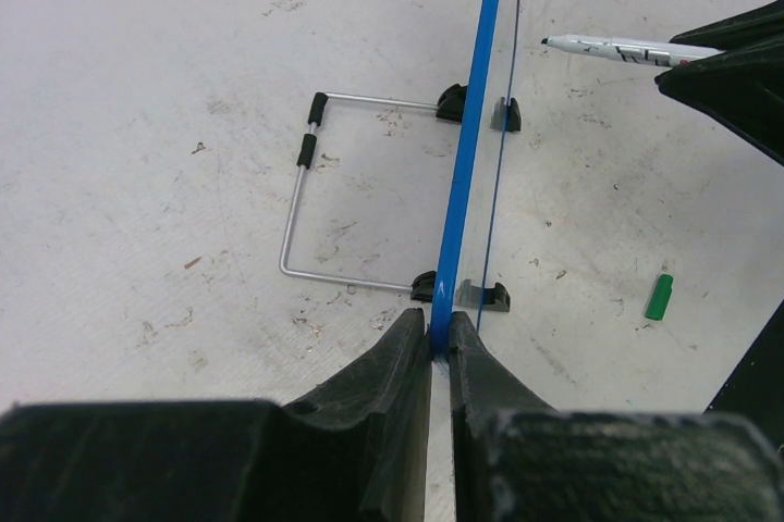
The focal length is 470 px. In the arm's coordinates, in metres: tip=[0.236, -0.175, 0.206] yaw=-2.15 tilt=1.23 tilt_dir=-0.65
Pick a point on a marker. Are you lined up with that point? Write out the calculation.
Marker: at (634, 51)
Spot straight below the gripper: (437, 320)
Error right in the picture ≈ 0.090 m
Error up in the picture ≈ 0.133 m
Picture right, in the arm's axes = (cos(yaw), sin(yaw)) = (cos(-2.15), sin(-2.15)) = (-0.547, -0.837)
Picture up, in the arm's axes = (-sin(yaw), cos(yaw)) = (0.837, -0.547)
Move = error right * picture right + error up * picture up = 0.090 * (-0.547, -0.837) + 0.133 * (0.837, -0.547) = (0.062, -0.148) m
Goal = tip + move = (0.236, -0.175) + (0.062, -0.148) = (0.298, -0.323) m
Length of the move = sqrt(0.062^2 + (-0.148)^2) = 0.160 m
Lined up (within 0.02 m)? 0.160 >= 0.02, so no
